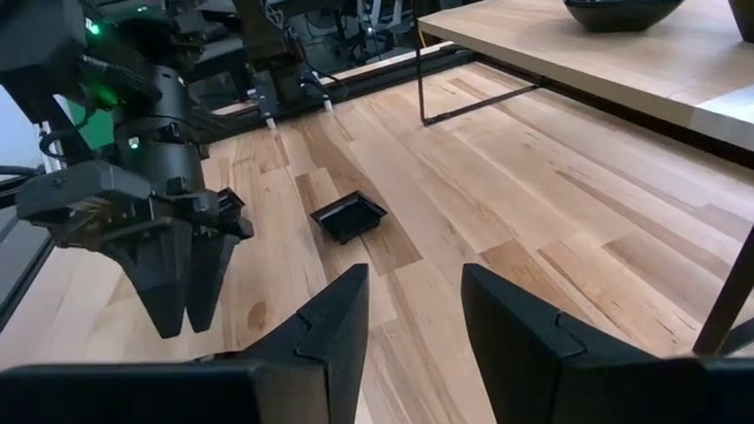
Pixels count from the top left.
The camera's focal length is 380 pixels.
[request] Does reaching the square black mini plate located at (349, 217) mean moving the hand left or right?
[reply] left
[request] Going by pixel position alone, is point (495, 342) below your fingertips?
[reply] yes
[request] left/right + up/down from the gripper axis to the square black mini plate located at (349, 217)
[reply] left: 4.8 cm; down: 9.0 cm
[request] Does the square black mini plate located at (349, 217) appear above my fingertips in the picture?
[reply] yes
